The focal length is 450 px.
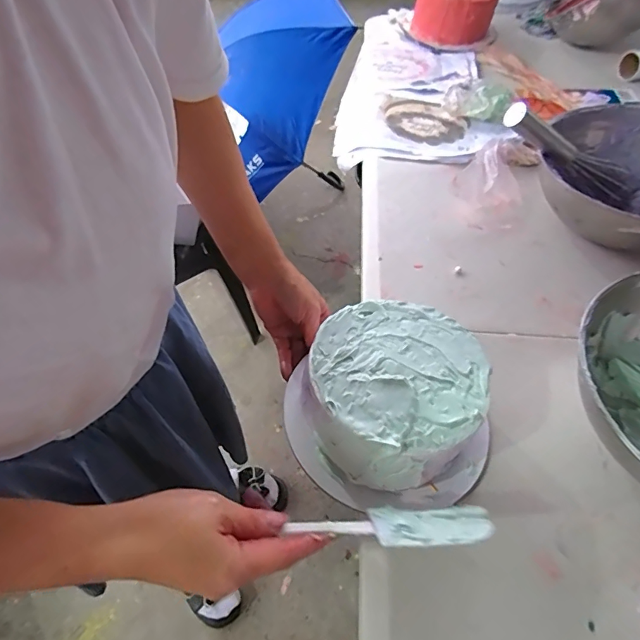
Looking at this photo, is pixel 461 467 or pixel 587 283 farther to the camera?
pixel 587 283

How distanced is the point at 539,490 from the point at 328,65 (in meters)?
1.129

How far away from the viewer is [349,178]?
1.804m

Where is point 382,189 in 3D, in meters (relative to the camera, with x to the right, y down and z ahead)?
(0.091, -0.194, 0.667)

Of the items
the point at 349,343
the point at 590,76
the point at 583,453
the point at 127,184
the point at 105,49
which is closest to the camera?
the point at 105,49

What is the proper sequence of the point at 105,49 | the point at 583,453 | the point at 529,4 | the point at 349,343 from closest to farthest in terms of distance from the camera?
the point at 105,49
the point at 349,343
the point at 583,453
the point at 529,4

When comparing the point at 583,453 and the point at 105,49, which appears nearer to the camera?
the point at 105,49

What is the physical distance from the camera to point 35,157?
0.175 meters

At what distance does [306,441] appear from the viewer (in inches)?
16.73

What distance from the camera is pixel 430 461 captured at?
355 millimetres

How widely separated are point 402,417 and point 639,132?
586 millimetres

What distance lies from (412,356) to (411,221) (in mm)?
286

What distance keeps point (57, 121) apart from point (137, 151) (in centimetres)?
4.9

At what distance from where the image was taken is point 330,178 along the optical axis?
1.814 m

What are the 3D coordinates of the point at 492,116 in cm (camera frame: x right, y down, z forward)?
(28.8, -34.3, 76.7)

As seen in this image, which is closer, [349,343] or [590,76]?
[349,343]

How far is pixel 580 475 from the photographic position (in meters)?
0.430

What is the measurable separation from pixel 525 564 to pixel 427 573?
0.083m

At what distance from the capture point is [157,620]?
38.48 inches

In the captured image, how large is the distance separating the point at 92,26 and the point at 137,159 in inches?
2.40

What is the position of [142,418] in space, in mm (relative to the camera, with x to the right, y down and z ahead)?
(-186, 102, 455)

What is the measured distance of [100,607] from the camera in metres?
1.003

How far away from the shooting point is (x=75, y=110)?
0.184m
